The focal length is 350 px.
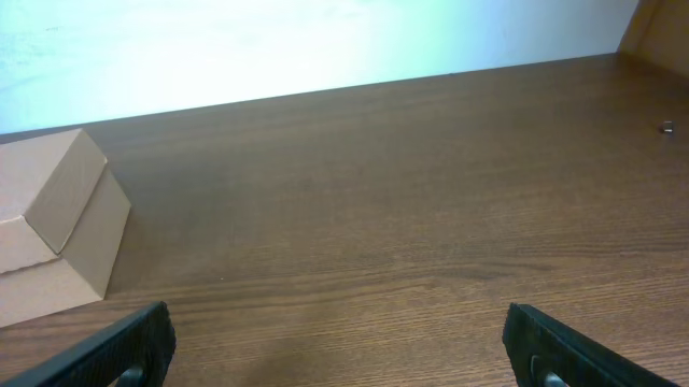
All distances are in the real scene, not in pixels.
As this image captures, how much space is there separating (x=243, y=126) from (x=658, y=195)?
19.84 inches

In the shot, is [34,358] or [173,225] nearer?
[34,358]

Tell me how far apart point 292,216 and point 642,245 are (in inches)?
12.26

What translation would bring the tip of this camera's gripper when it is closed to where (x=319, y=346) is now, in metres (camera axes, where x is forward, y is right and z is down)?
(0.154, -0.016, 0.076)

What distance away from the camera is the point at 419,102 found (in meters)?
0.533

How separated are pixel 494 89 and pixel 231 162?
412mm

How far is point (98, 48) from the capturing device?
0.531 m

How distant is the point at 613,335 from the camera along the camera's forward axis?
235mm

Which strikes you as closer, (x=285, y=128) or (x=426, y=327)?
(x=426, y=327)

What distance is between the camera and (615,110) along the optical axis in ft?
1.524

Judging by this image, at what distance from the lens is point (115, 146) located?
0.518 metres

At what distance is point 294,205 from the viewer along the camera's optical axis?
373mm

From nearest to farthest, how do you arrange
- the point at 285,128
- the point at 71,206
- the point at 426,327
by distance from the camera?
the point at 426,327 < the point at 71,206 < the point at 285,128

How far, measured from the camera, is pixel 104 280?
1.019 feet

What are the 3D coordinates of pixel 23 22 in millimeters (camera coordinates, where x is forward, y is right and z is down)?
(500, -459, -246)

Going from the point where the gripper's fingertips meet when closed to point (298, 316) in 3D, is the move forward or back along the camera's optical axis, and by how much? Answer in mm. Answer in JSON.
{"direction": "forward", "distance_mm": 175}

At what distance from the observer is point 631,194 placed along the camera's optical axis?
0.339 m

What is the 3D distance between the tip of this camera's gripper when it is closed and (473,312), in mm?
199

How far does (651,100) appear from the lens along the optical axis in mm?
476

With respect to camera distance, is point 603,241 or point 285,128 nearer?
point 603,241

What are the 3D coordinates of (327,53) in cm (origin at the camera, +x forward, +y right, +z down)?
(57.0, -2.2, -22.8)

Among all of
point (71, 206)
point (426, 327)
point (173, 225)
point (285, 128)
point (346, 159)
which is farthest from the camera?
point (285, 128)

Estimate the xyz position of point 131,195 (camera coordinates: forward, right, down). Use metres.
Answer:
(0.417, -0.252, 0.003)

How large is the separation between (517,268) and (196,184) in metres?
0.355

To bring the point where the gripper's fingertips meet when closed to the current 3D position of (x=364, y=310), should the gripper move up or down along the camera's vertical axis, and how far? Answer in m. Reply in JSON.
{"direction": "down", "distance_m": 0.056}

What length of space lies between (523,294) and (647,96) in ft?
1.380

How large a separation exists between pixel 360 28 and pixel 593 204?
0.409 metres
